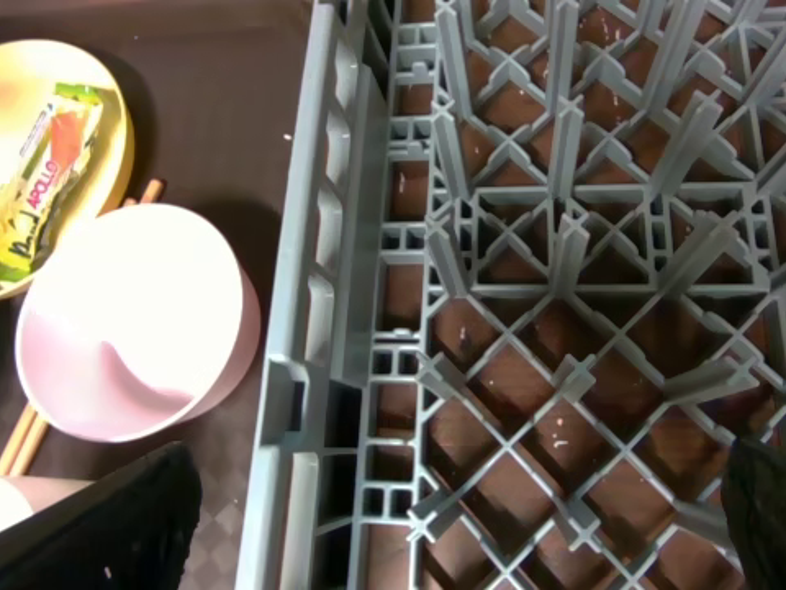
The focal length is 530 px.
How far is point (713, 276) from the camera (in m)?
0.271
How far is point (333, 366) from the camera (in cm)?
23.0
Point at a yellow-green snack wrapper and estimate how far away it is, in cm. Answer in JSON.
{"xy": [35, 182], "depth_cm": 32.8}
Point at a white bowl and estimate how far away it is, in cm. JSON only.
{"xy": [136, 320], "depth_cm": 30.0}
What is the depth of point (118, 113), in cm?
33.7
